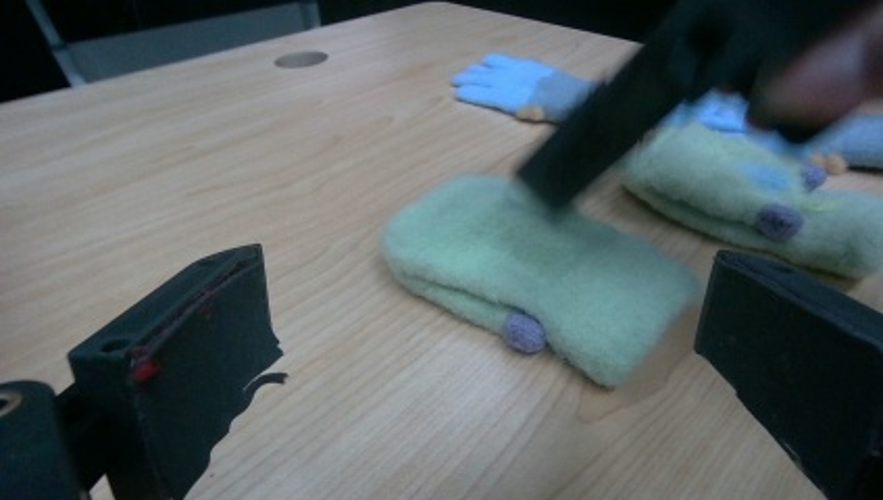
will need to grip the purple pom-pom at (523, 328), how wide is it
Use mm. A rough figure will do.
14 mm

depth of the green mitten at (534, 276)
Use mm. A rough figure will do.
164 mm

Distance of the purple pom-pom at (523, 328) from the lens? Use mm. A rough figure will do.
158 mm

